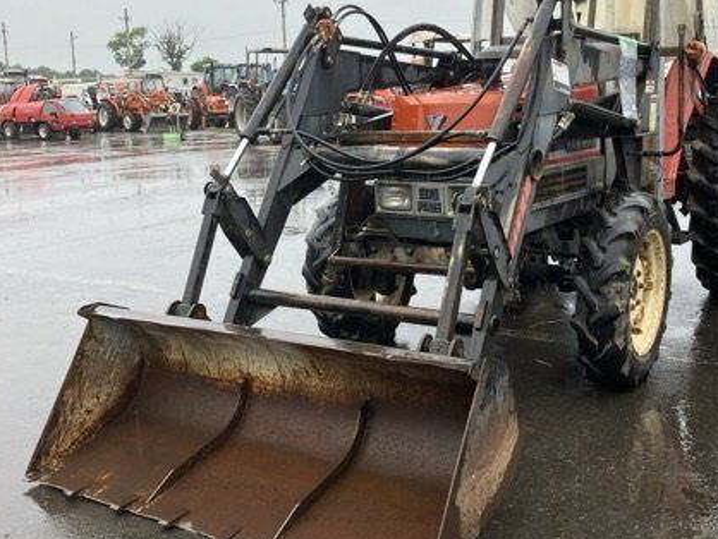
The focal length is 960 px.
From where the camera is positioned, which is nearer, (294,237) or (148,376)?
(148,376)

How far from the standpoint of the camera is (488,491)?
10.9 feet

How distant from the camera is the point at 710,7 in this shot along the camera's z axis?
6.63 meters

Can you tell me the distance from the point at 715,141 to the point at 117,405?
4181 millimetres

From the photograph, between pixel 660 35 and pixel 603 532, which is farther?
pixel 660 35

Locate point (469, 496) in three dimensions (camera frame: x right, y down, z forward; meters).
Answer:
(0.37, 0.75, 3.19)

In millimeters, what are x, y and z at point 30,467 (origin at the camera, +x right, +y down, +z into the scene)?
(-1375, 830, 4155)

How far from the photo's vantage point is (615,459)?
4.18 metres

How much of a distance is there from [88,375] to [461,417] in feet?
5.54

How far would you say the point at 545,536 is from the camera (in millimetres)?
3537

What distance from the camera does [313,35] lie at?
16.5 feet

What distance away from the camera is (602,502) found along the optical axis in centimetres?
379

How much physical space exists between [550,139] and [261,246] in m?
1.46

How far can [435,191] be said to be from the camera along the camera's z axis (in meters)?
4.77

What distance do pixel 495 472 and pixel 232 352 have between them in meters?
1.27

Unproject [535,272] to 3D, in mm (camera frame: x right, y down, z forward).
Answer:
(1049, 16, 5680)

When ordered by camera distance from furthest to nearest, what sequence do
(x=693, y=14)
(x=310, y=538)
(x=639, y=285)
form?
(x=693, y=14) > (x=639, y=285) > (x=310, y=538)

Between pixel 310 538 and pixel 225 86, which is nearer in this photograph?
pixel 310 538

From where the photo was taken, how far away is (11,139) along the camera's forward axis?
3246cm

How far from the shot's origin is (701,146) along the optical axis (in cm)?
622

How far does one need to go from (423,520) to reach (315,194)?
11.0 m

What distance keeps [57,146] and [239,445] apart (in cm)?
2613

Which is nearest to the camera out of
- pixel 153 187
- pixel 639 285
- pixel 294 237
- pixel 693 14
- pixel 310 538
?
pixel 310 538
